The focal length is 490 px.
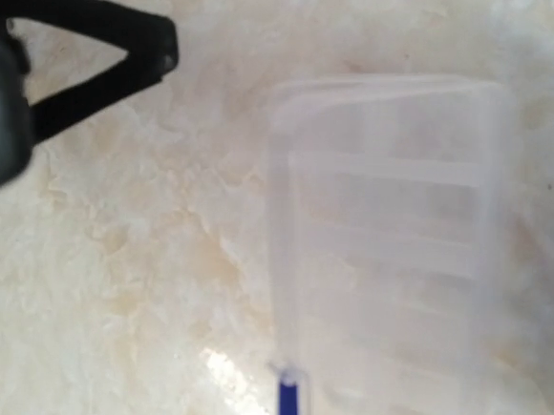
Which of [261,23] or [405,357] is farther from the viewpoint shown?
[261,23]

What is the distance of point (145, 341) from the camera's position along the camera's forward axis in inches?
9.33

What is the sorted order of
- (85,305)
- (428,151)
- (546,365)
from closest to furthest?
(546,365), (428,151), (85,305)

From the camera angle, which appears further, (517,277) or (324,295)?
(324,295)

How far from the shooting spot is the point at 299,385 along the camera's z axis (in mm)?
197

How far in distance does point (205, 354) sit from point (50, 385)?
10.9cm

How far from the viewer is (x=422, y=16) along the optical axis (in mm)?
225

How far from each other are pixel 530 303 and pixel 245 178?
0.464 ft

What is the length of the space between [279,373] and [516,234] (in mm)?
114

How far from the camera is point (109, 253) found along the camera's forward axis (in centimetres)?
26.4

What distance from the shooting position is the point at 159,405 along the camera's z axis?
0.223 metres

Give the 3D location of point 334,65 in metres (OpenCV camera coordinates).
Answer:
(0.029, -0.071, 0.238)

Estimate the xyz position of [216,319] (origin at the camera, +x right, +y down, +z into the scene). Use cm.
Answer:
(-2.8, 5.2, 22.4)

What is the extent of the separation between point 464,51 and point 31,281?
27.8 centimetres

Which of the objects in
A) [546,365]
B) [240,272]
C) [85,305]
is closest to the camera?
[546,365]

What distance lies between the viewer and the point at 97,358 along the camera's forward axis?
24.7 cm

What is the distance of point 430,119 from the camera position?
20.7 centimetres

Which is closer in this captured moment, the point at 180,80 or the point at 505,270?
the point at 505,270

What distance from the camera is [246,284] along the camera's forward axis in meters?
0.223

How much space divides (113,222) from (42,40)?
20.0 centimetres

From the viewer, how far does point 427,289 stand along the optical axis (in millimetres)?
188

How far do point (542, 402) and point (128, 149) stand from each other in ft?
0.808

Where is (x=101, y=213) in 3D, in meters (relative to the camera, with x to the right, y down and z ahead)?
(-0.102, 0.003, 0.276)
